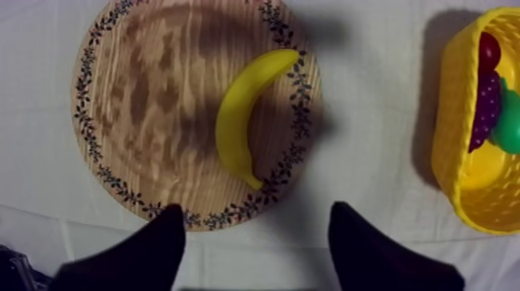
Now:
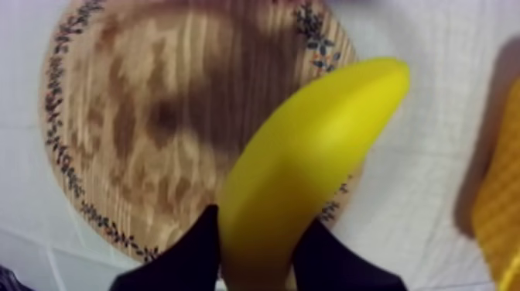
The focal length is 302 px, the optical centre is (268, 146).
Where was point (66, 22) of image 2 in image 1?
[100, 21]
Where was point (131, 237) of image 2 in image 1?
[139, 195]
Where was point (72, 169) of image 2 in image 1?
[94, 137]
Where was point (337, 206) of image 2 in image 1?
[304, 150]
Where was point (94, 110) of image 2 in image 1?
[116, 87]
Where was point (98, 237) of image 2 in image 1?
[110, 199]
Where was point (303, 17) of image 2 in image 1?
[266, 10]
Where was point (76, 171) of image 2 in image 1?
[97, 138]
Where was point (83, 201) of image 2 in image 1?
[101, 165]
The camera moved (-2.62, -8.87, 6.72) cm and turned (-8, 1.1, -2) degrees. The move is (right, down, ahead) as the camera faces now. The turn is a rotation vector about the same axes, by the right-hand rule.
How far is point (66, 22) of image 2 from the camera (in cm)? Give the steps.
Match in image 1: (100, 21)
Lens distortion: too large to triangulate
Estimated depth ≈ 20.5 cm
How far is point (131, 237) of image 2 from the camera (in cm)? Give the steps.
Match in image 1: (139, 195)
Lens distortion: too large to triangulate
Estimated depth ≈ 27.8 cm
